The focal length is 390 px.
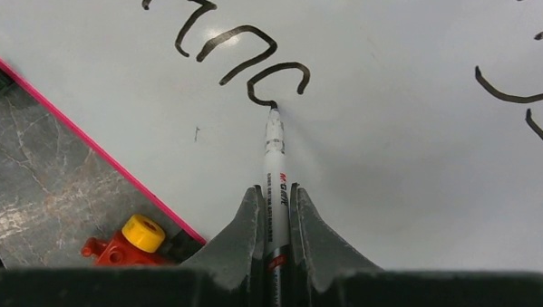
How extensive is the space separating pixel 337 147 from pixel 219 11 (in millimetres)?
83

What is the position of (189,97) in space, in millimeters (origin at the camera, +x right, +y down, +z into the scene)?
(-41, -28, 199)

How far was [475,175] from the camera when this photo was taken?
0.177 metres

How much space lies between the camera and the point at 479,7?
5.47 inches

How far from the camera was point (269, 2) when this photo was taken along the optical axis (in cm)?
16.1

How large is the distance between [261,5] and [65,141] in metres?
0.173

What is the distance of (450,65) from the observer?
0.502 ft

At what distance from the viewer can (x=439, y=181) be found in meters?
0.184

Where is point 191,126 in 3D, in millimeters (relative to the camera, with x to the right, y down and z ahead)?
(-42, -14, 210)

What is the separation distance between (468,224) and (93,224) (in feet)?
0.773

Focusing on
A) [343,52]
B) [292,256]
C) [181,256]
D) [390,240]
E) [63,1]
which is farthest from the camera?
[181,256]

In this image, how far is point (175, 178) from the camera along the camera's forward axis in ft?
0.773

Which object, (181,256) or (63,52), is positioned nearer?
(63,52)

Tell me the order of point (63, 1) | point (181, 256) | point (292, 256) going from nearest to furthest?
1. point (292, 256)
2. point (63, 1)
3. point (181, 256)

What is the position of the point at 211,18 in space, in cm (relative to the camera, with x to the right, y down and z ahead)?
(-2.6, -5.9, 17.2)

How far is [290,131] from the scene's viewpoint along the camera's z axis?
0.635 feet

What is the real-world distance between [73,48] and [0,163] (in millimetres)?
106

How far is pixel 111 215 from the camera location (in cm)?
27.5

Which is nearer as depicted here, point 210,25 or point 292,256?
point 292,256

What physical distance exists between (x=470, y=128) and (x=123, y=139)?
0.183 m

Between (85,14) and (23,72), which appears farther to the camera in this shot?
(23,72)

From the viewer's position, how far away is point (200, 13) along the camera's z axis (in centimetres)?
17.2

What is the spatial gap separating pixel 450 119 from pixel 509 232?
2.82 inches
